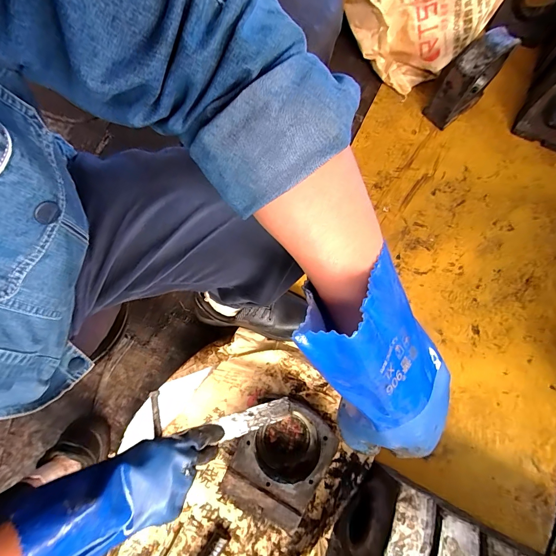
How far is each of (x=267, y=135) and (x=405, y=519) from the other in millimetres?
527

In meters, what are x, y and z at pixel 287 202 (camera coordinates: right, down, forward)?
(0.006, -0.047, 0.197)

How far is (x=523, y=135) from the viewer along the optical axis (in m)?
0.754

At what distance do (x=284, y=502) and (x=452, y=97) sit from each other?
0.876m

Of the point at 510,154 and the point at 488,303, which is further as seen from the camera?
the point at 510,154

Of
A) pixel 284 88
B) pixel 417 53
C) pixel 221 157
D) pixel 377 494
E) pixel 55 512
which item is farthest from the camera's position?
pixel 417 53

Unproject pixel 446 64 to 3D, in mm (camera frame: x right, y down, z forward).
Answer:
(399, -504, 747)

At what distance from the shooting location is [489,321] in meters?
0.675

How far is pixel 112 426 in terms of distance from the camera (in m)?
0.622

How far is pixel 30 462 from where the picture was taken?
1.974 ft

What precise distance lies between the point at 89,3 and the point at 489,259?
2.609 ft

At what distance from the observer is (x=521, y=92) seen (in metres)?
0.770

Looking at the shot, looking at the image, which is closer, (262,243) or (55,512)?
(262,243)

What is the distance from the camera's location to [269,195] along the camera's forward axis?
0.649 feet

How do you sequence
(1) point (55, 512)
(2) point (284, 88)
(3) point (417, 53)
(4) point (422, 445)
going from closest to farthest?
(2) point (284, 88)
(4) point (422, 445)
(1) point (55, 512)
(3) point (417, 53)

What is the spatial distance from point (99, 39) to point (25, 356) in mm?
217

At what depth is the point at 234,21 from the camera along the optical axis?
164 millimetres

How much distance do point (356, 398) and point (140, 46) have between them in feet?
0.776

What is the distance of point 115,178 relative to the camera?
320mm

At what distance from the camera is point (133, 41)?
156mm

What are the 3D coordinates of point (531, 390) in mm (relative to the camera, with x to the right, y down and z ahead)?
(507, 224, 633)

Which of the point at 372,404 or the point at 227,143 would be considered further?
the point at 372,404

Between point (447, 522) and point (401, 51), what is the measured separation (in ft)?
3.084
